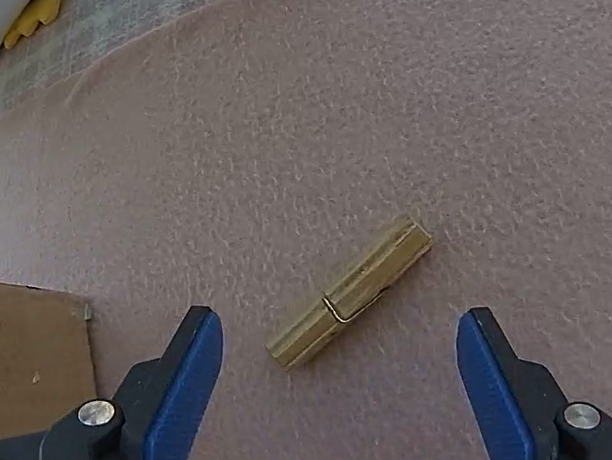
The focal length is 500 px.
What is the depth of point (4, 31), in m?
0.258
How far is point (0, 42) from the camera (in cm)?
26.4
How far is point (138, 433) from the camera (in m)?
0.070
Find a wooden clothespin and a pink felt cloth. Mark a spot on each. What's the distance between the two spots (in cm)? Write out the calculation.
Wooden clothespin: at (350, 291), depth: about 14.1 cm
Pink felt cloth: at (578, 111), depth: about 14.2 cm
Offset across the image: about 8.9 cm
Depth offset = 14.2 - 14.1 = 0.1 cm
Distance = sqrt(offset across the image^2 + depth offset^2) = sqrt(8.9^2 + 0.1^2) = 8.9 cm
